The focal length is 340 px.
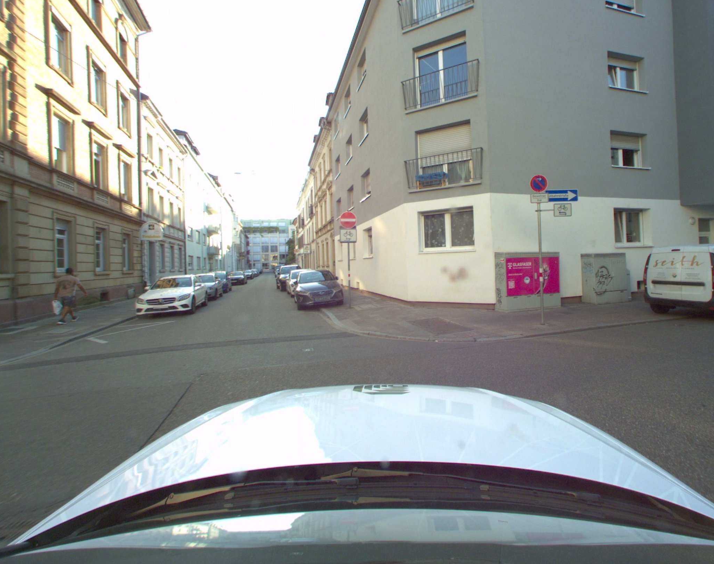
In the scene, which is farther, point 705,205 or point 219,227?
point 219,227

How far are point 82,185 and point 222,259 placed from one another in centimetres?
4050

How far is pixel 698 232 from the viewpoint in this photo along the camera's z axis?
461 inches

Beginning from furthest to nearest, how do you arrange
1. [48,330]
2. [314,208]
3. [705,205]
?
[314,208]
[705,205]
[48,330]

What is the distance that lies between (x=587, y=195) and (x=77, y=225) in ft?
63.6

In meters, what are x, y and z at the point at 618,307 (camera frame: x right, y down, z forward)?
(7.65, 0.74, 9.45)

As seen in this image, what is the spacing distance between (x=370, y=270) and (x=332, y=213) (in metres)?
11.3

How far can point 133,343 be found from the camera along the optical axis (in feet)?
26.7

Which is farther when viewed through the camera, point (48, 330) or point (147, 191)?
point (147, 191)

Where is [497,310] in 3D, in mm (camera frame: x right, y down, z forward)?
(4089, 803, 9565)

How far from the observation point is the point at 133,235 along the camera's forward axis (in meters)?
19.8

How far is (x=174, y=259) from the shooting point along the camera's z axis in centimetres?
2823

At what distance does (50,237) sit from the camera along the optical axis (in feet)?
41.3

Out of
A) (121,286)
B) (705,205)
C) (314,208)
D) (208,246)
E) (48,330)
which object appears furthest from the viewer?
(208,246)

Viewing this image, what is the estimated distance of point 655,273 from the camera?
8.22 meters

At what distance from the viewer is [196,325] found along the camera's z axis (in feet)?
34.0

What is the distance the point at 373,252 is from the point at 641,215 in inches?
421

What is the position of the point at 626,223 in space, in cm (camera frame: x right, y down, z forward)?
(954, -202, 1122)

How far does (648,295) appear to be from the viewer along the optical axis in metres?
8.39

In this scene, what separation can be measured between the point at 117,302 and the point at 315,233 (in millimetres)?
19240

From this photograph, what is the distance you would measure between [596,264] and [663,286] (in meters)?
2.20

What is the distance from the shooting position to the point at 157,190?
24251mm

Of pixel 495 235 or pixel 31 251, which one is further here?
pixel 31 251
